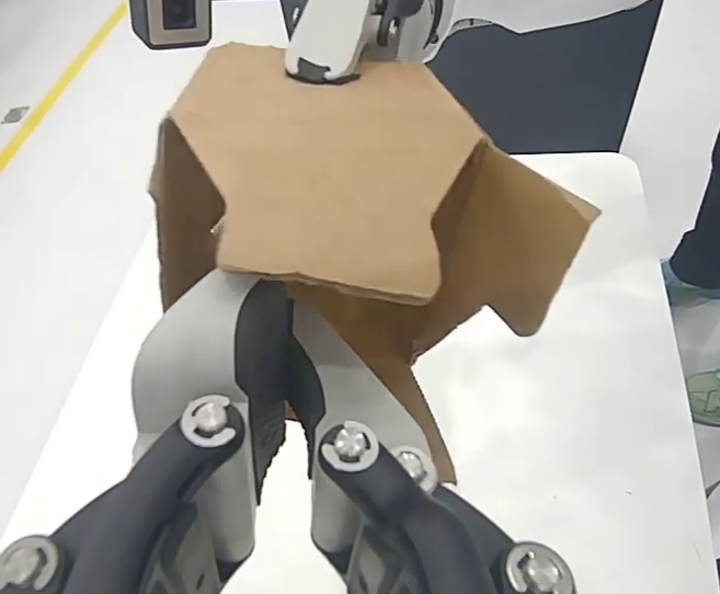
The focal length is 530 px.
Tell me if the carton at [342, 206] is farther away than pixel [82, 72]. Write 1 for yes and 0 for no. 0
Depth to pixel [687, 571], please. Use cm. approximately 39.2 centimetres
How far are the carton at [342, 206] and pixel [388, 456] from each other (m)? approximately 0.055 metres
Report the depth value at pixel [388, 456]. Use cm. approximately 8.4 centimetres
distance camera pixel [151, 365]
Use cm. approximately 9.4 centimetres
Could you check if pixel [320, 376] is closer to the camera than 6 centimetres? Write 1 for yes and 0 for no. 0
